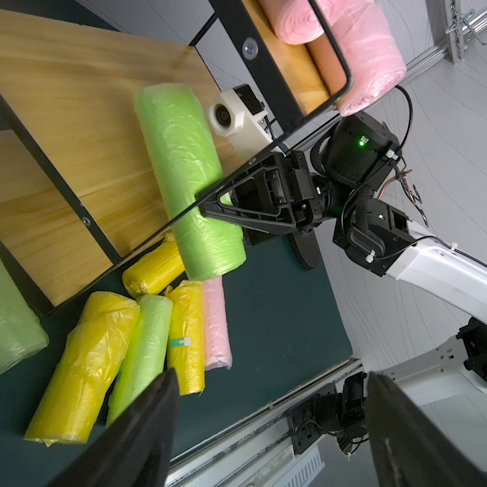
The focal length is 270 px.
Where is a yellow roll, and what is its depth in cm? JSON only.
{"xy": [98, 340], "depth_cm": 28.4}
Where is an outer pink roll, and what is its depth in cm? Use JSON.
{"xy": [217, 335], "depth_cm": 40.6}
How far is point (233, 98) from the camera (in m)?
0.222
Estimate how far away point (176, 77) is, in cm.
34.7
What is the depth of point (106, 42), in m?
0.275
